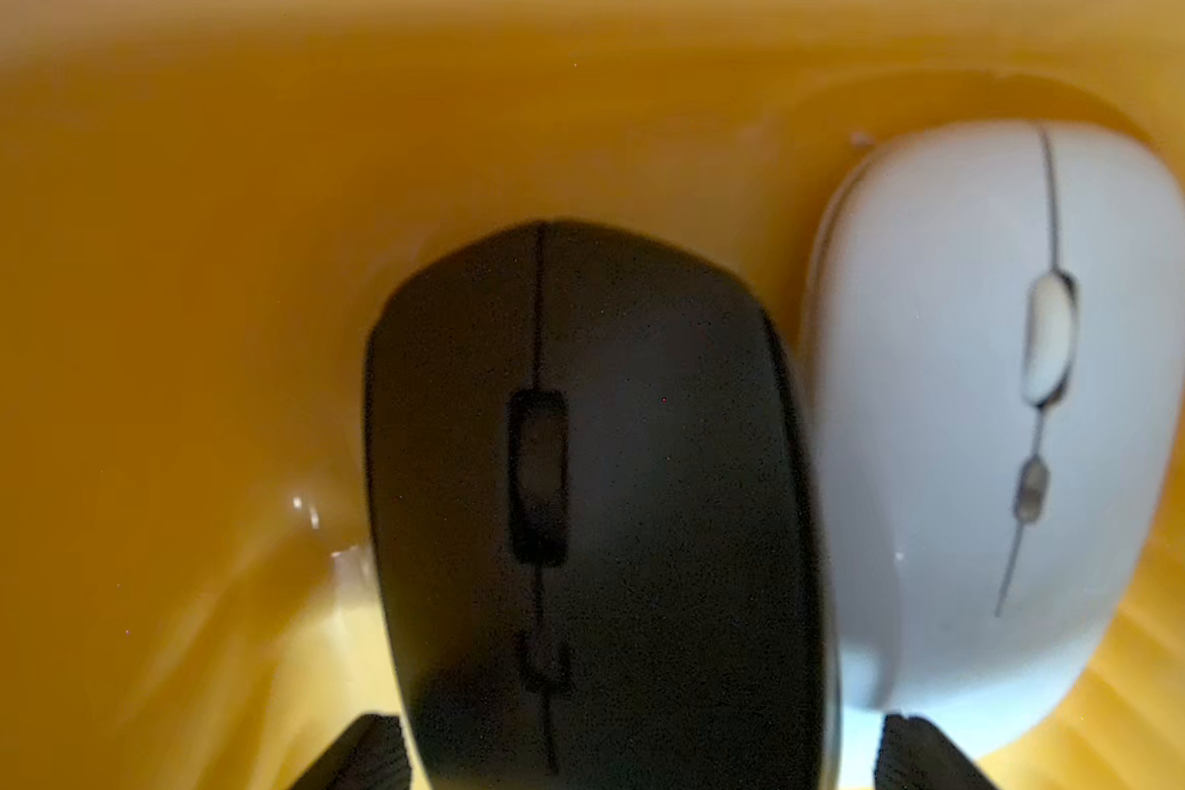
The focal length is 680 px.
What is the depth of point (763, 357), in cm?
7.0
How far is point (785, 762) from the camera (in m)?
0.070
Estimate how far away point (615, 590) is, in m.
0.072
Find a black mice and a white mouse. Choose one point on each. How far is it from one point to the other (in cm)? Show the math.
Black mice: pixel (603, 587), depth ≈ 7.2 cm
White mouse: pixel (1000, 271), depth ≈ 8.1 cm
Difference across the image ≈ 5.8 cm
Depth difference = 8.1 - 7.2 = 0.9 cm
Straight-line distance = sqrt(difference across the image^2 + depth difference^2) = sqrt(5.8^2 + 0.9^2) = 5.9 cm
